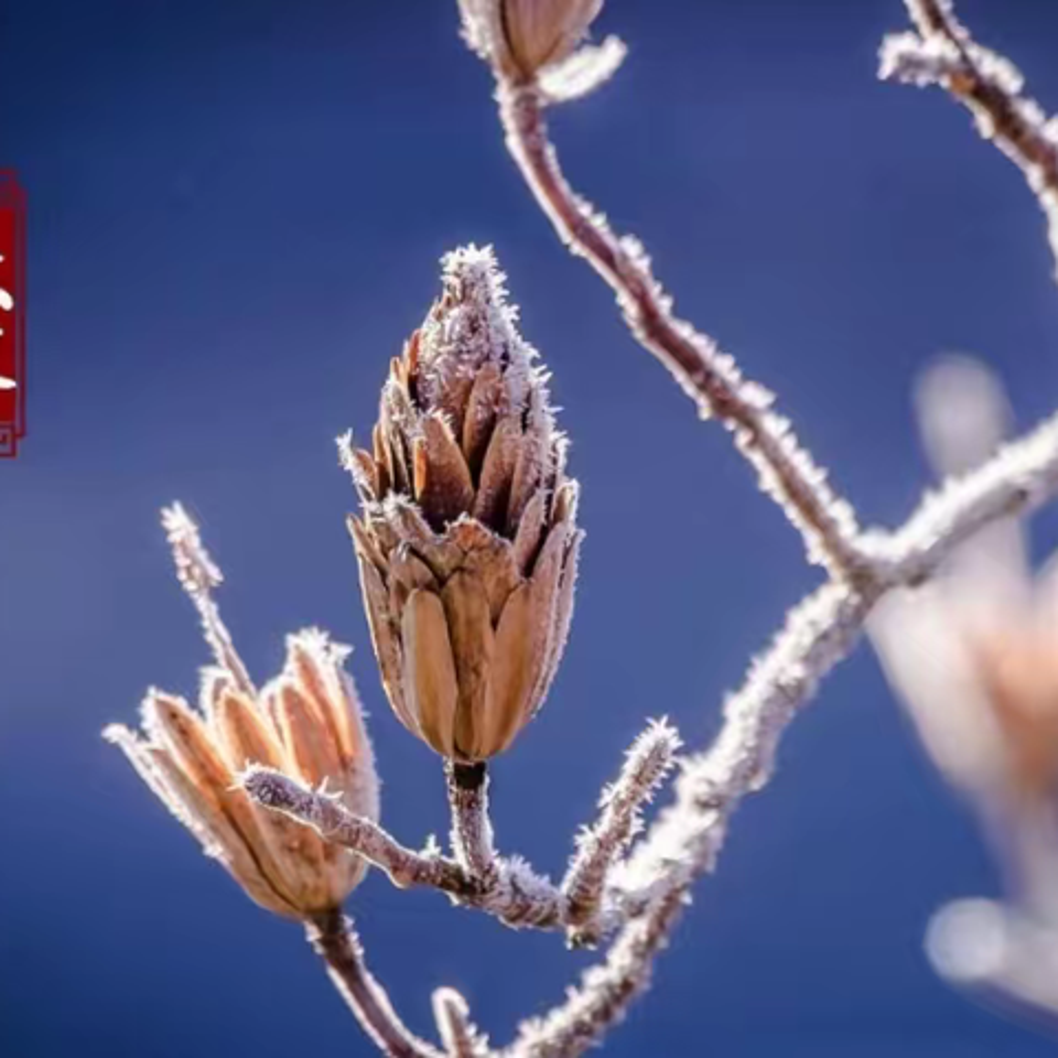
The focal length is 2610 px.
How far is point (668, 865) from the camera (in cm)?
30.6
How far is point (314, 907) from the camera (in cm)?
36.4
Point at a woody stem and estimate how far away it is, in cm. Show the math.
Position in the image: (470, 816)
Endpoints: (461, 763), (483, 880)
Apparent span = √((483 − 461)² + (880 − 763)²) = 119 px
Physical span ≈ 1.5 cm
Distance = focal length × physical span / apparent span = 2610 × 1.5 / 119 = 32.9 cm
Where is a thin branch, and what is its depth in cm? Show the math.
Position in the image: (684, 347)
Endpoints: (499, 91), (860, 576)
Apparent span = √((860 − 499)² + (576 − 91)²) = 605 px
Physical span ≈ 6.8 cm
Distance = focal length × physical span / apparent span = 2610 × 6.8 / 605 = 29.3 cm
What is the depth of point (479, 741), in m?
0.32
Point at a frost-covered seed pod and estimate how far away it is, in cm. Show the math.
Position in the image: (466, 525)
Endpoints: (466, 252), (466, 759)
Apparent span = 759 − 252 = 507 px
Physical span ≈ 5.9 cm
Distance = focal length × physical span / apparent span = 2610 × 5.9 / 507 = 30.4 cm
